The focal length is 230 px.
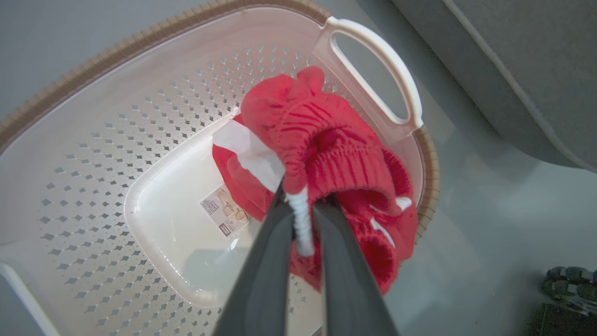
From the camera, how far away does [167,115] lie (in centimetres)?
21.5

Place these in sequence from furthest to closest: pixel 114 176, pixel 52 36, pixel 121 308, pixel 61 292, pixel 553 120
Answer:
pixel 52 36
pixel 553 120
pixel 114 176
pixel 121 308
pixel 61 292

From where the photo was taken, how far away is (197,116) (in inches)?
9.75

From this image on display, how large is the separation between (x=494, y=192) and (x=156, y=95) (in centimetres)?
47.7

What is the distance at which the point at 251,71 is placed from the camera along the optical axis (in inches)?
9.35

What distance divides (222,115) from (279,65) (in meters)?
0.089

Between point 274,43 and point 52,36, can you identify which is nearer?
point 274,43

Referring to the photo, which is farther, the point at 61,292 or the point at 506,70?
the point at 506,70

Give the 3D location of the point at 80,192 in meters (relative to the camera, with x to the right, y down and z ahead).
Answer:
(-0.183, 0.026, 0.185)

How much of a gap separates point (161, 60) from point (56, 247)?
15.8 centimetres

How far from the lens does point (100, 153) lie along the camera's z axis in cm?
18.8

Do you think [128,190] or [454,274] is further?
[454,274]

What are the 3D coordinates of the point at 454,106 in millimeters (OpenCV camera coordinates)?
(257, -91, 371)

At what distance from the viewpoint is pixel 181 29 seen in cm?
16.0

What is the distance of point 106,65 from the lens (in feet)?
0.474

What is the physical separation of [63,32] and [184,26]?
29.4cm

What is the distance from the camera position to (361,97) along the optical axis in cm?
21.9

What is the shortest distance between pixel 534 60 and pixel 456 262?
0.277m

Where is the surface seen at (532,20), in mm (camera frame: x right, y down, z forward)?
(237, -143, 215)

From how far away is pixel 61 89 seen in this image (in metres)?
0.133

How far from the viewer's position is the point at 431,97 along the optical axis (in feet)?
1.207

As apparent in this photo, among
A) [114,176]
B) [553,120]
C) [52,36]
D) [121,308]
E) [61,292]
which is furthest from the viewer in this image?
[52,36]

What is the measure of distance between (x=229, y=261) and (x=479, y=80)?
418 millimetres
